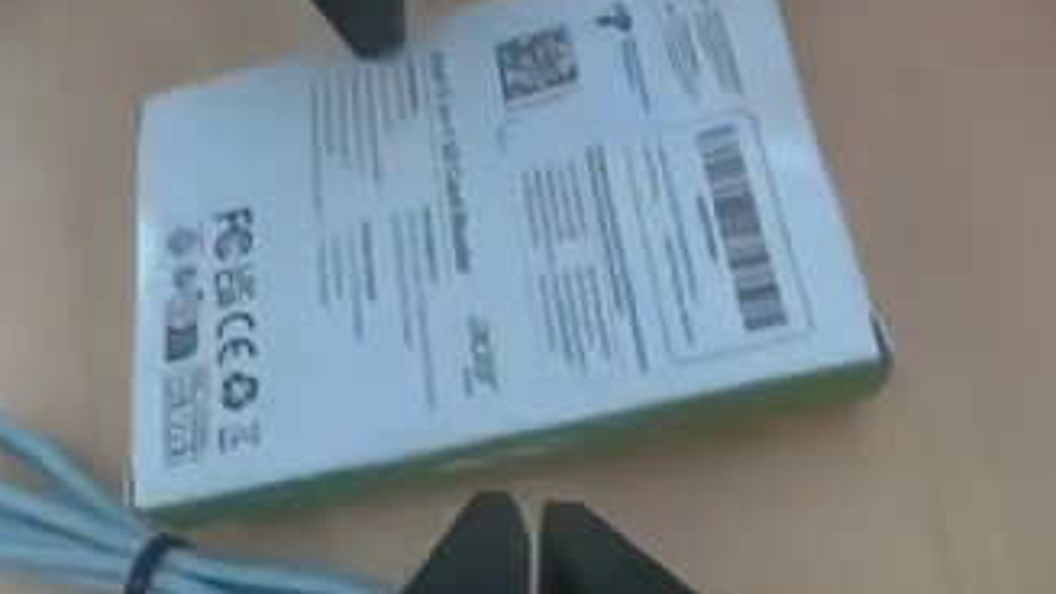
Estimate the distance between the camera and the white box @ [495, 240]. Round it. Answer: About 17 cm.
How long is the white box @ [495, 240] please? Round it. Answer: About 12 cm.
